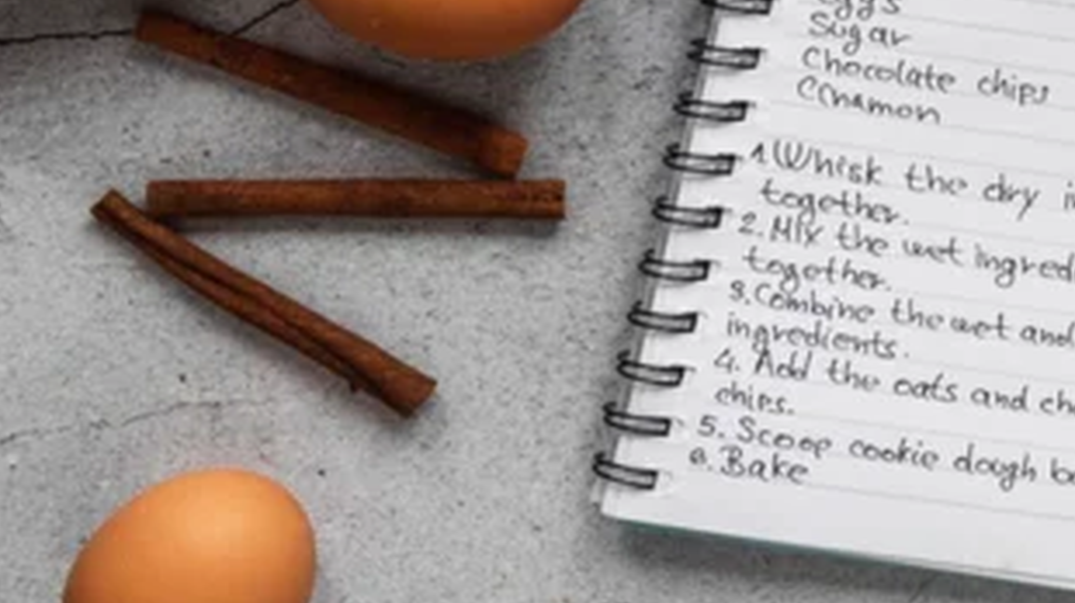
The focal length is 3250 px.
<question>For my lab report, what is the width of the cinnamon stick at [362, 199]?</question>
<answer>Approximately 0.3 in.</answer>
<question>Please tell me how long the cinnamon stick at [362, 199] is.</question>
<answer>around 3.3 in</answer>
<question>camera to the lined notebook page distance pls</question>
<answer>It's about 25.5 in away.</answer>
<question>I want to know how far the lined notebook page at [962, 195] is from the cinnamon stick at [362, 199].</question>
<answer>My estimate is 4.7 in.</answer>
